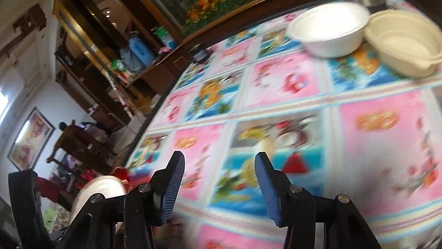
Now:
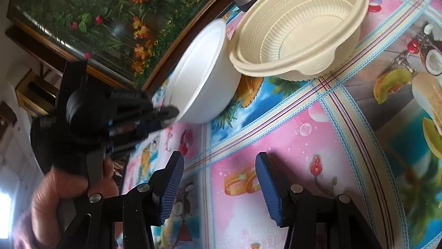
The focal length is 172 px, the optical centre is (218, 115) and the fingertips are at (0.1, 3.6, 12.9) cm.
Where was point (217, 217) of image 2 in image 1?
[349, 148]
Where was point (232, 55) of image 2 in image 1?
[369, 29]
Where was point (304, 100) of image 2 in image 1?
[409, 86]
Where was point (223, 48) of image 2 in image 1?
[367, 23]
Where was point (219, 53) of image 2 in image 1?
[365, 24]
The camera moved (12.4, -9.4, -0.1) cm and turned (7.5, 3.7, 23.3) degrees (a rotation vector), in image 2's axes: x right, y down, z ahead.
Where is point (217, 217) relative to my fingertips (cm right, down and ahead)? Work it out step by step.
Match in image 1: (349, 148)
Lens distortion: too large to triangulate
Depth by eye ~ 13.3 cm
Right of the camera ~ -0.1 cm
Down from the camera ~ 9.1 cm
Offset = (right, down, depth) - fingertips = (-0.1, 9.1, 13.3) - (0.1, 3.6, 12.9) = (-0.2, 5.5, 0.4) cm
Is that point where the fingertips would close? no
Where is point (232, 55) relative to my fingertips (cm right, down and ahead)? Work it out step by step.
Match in image 1: (369, 29)
Lens distortion: too large to triangulate
Depth by eye ~ 14.6 cm
Right of the camera ~ 1.2 cm
Down from the camera ~ -5.3 cm
Offset = (right, down, depth) - fingertips = (1.2, -5.3, 14.6) - (0.1, 3.6, 12.9) = (1.1, -8.9, 1.7) cm
Is that point where the fingertips would close? no
